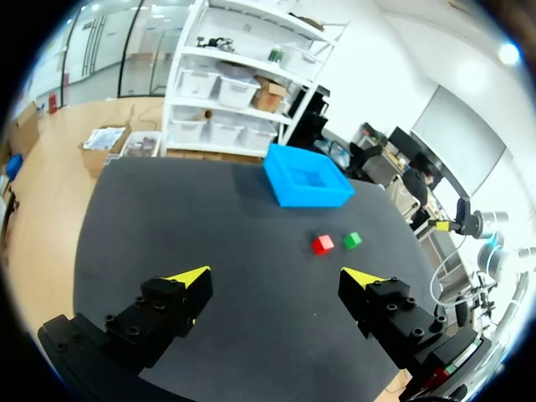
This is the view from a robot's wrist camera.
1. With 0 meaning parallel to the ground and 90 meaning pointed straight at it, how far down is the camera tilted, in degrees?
Approximately 41 degrees
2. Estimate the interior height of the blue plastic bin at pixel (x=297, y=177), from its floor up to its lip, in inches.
Approximately 2.6 inches
